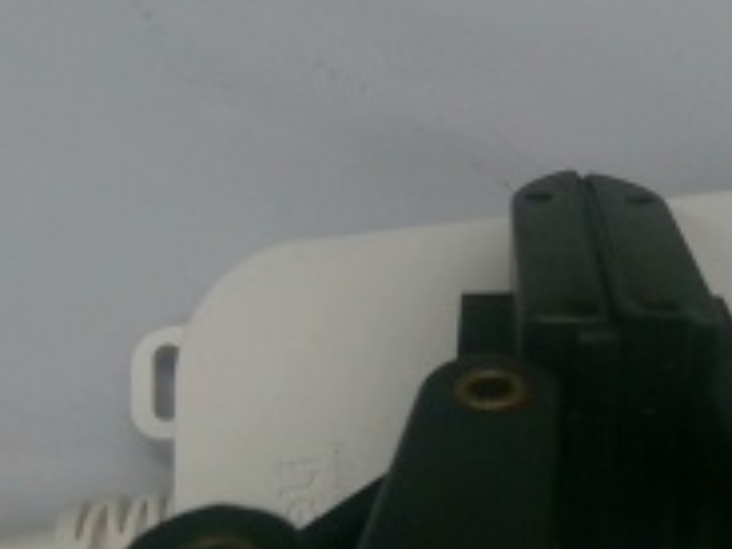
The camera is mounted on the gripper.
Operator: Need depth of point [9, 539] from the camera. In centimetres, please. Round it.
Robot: 12 centimetres
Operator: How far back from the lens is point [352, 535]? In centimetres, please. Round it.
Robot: 7 centimetres
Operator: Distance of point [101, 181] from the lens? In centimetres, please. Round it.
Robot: 16 centimetres
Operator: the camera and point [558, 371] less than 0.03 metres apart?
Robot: No
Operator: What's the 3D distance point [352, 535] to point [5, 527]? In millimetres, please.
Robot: 89 millimetres
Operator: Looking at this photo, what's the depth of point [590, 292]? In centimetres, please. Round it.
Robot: 8 centimetres
